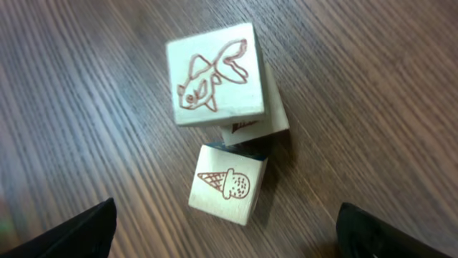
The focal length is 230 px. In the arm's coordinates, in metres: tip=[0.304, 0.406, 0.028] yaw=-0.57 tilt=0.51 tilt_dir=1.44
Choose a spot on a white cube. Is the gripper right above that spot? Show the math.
White cube: pixel (230, 172)
Going straight down, the gripper lands at: (231, 207)
Error right in the picture ≈ -0.001 m
Error up in the picture ≈ 0.015 m
Picture right, in the arm's axes = (cos(yaw), sin(yaw)) = (cos(-0.57), sin(-0.57)) = (0.842, -0.540)
Picture up, in the arm's axes = (-sin(yaw), cos(yaw)) = (0.540, 0.842)
Move = error right × picture right + error up × picture up = -0.001 × (0.842, -0.540) + 0.015 × (0.540, 0.842) = (0.007, 0.013) m
New position = tip + move = (0.304, 0.406) + (0.007, 0.013) = (0.311, 0.419) m
Distance to move = √(0.007² + 0.013²) = 0.015 m
Lined up (within 0.02 m)? 0.015 < 0.02, so yes
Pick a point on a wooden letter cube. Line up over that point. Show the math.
Wooden letter cube: pixel (242, 132)
Going straight down, the gripper lands at: (231, 207)
Error right in the picture ≈ 0.005 m
Error up in the picture ≈ 0.033 m
Picture right, in the arm's axes = (cos(yaw), sin(yaw)) = (cos(-0.57), sin(-0.57)) = (0.842, -0.540)
Picture up, in the arm's axes = (-sin(yaw), cos(yaw)) = (0.540, 0.842)
Move = error right × picture right + error up × picture up = 0.005 × (0.842, -0.540) + 0.033 × (0.540, 0.842) = (0.022, 0.025) m
New position = tip + move = (0.304, 0.406) + (0.022, 0.025) = (0.326, 0.431) m
Distance to move = √(0.022² + 0.025²) = 0.033 m
Lined up before moving (within 0.02 m)? 0.033 ≥ 0.02, so no
